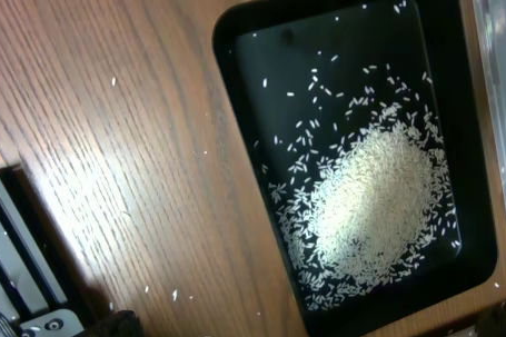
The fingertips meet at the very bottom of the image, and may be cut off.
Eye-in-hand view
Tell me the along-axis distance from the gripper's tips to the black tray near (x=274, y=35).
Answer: 9.3 inches
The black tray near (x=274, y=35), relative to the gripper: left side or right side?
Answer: Left
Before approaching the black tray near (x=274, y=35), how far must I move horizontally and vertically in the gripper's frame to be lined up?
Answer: Left 1.0 inches and up 2.6 inches
